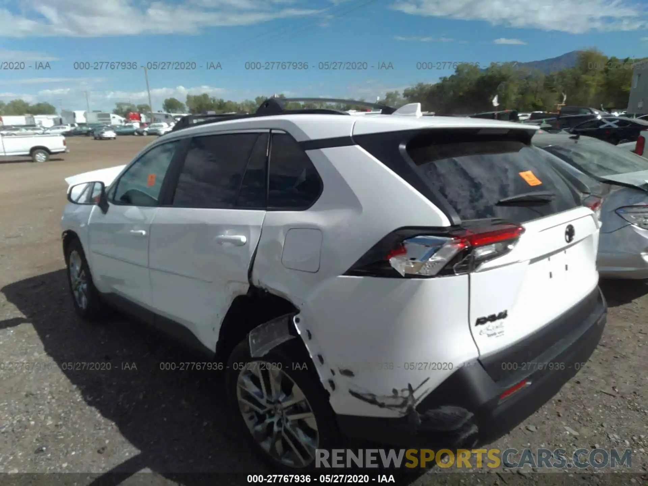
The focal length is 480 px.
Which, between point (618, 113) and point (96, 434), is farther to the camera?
point (618, 113)

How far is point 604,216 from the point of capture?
14.0 feet

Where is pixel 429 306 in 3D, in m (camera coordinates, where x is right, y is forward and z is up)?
(0.40, 1.84, -0.24)

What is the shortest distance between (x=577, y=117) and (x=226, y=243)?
26570 millimetres

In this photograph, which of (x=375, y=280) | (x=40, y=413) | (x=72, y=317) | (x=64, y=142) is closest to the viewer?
(x=375, y=280)

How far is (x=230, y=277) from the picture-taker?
8.34 feet

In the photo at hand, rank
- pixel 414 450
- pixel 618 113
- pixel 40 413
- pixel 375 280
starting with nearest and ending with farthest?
pixel 375 280, pixel 414 450, pixel 40 413, pixel 618 113

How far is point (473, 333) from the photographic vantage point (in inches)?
75.3

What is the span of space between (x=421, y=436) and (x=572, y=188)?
1.65 metres

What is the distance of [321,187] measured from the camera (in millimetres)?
2205

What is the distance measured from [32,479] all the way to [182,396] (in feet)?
3.17

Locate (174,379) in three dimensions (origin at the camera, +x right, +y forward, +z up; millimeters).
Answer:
(-1101, 3545, -1006)

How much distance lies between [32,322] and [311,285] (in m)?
3.81

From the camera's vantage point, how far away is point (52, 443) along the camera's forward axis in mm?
2889

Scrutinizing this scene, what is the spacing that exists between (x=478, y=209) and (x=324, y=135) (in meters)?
0.78

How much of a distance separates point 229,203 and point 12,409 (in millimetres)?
2171

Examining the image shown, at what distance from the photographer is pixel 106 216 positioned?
384 cm

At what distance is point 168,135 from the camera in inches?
137

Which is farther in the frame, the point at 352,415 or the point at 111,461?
the point at 111,461

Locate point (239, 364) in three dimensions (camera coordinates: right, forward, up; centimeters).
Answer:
(-44, 253, -64)

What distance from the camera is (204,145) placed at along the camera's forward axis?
3.04m

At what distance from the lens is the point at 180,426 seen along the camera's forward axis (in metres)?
2.98

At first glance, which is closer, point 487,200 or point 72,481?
point 487,200
